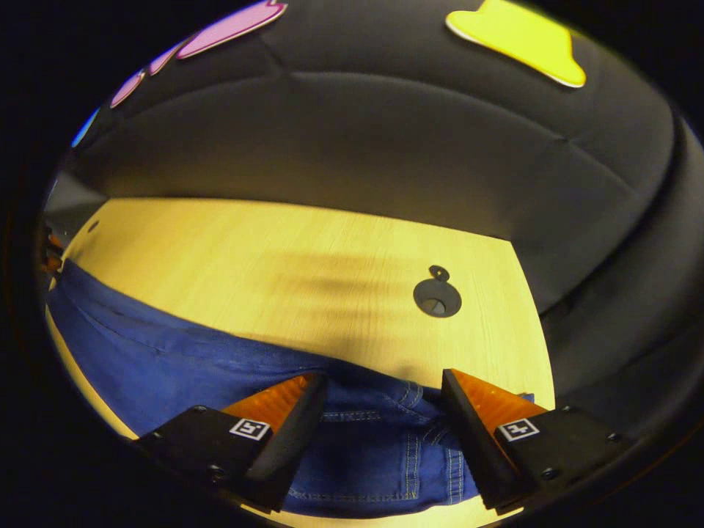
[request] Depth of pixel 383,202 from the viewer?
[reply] 29.4 centimeters
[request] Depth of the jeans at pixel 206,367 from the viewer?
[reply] 14.8 centimeters
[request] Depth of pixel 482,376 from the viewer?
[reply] 16.9 centimeters
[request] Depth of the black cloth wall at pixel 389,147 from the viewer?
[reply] 22.0 centimeters
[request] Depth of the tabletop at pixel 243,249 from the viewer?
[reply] 26.0 centimeters
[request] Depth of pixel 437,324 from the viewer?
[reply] 21.1 centimeters
